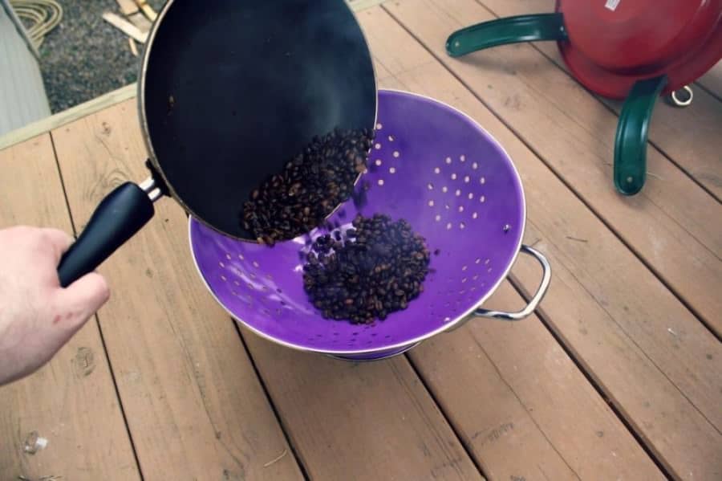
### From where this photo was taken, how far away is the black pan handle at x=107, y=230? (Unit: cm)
Around 52.1 cm.

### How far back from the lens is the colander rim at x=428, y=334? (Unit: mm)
Around 566 mm.

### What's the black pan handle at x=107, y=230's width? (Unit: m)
Around 0.029 m.

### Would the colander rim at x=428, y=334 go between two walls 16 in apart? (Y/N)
Y.

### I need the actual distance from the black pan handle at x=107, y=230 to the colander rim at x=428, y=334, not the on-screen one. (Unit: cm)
Around 24.5 cm.

